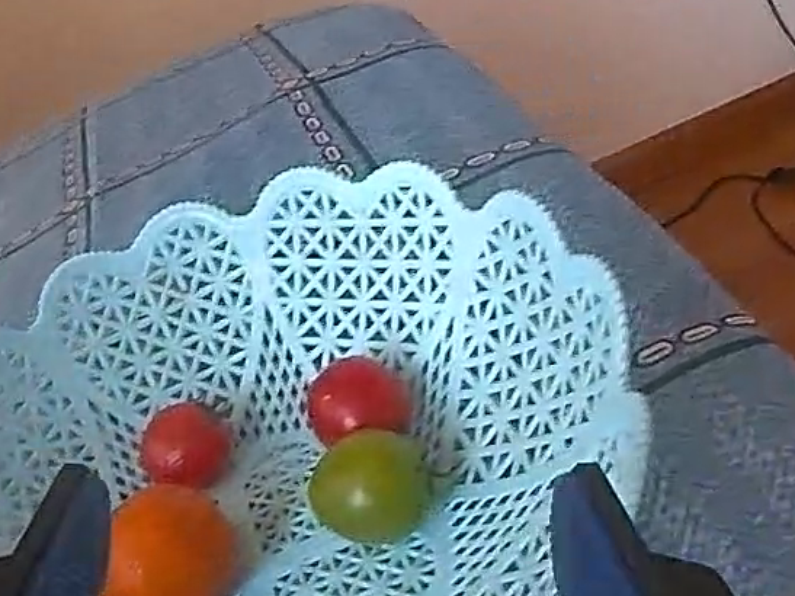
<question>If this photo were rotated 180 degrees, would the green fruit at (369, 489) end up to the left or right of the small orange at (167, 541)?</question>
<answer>left</answer>
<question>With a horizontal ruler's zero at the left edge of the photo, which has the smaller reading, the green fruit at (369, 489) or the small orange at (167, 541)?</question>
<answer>the small orange</answer>
